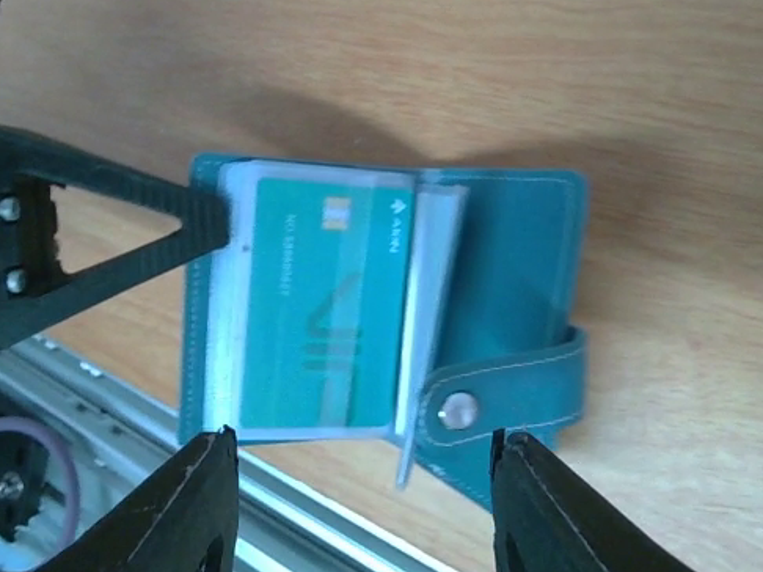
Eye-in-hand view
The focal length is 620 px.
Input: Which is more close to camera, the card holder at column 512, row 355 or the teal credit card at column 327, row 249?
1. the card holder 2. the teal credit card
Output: 1
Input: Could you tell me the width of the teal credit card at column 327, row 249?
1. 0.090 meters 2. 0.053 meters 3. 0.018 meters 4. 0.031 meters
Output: 2
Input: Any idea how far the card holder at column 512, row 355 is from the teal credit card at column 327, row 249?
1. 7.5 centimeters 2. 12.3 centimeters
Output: 1
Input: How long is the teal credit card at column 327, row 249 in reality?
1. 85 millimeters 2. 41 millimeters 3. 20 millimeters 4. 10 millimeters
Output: 1
